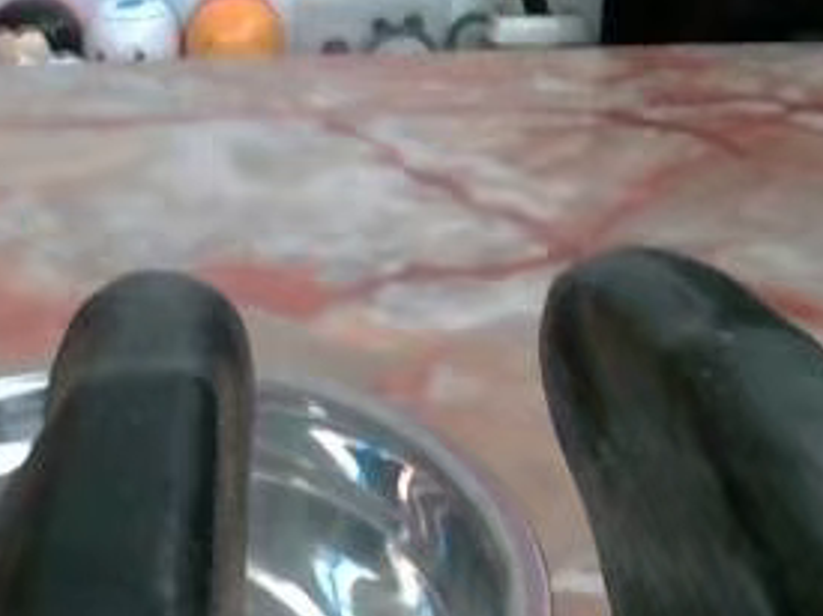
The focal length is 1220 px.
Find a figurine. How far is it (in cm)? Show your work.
Pixel: (136, 31)
Opposite edges: (91, 28), (178, 28)
Apparent size = 178 - 91 = 87 px
Real size ≈ 9.0 cm
Depth = focal length · real size / apparent size = 1220 · 9.0 / 87 = 126.2 cm
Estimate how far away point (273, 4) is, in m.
1.328
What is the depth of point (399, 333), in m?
0.389
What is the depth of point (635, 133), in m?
0.581
